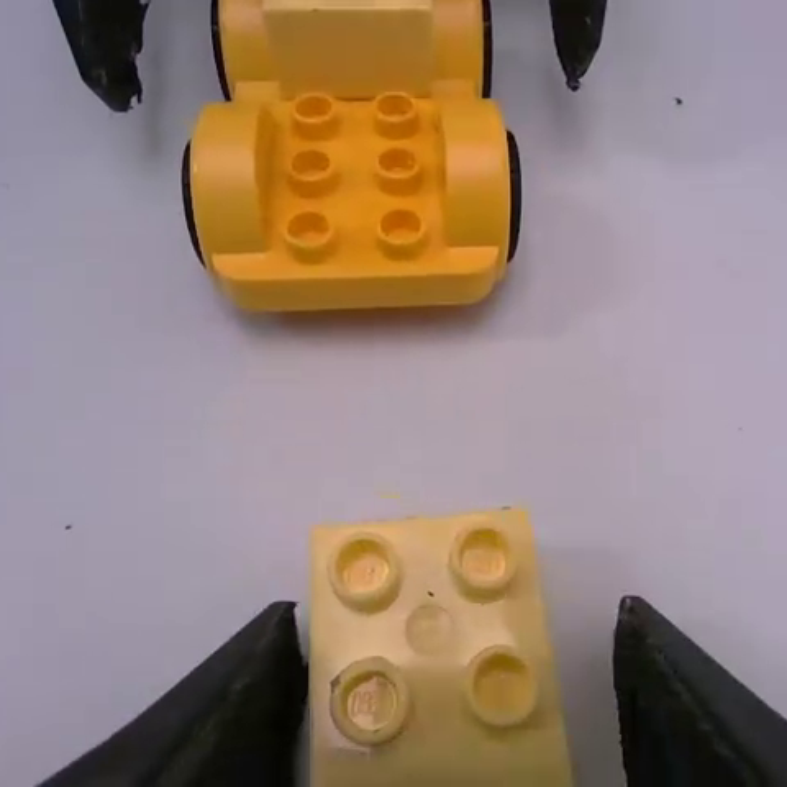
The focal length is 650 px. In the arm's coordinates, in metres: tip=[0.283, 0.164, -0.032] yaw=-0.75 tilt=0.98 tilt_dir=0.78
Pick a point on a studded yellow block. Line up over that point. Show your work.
Studded yellow block: at (432, 663)
Where the gripper would land: (459, 636)
Gap right in the image ≈ -0.004 m
Gap up in the image ≈ -0.005 m
Image right, in the arm's axes = (cos(yaw), sin(yaw)) = (cos(-0.75), sin(-0.75)) = (0.732, -0.682)
Image up, in the arm's axes = (-sin(yaw), cos(yaw)) = (0.682, 0.732)
Move = gap right * image right + gap up * image up = -0.004 * (0.732, -0.682) + (-0.005) * (0.682, 0.732) = (-0.006, -0.001) m
New position = tip + move = (0.283, 0.164) + (-0.006, -0.001) = (0.277, 0.163) m
Length of the move = sqrt((-0.006)^2 + (-0.001)^2) = 0.006 m
Already lined up (within 0.02 m)? 0.006 < 0.02, so yes
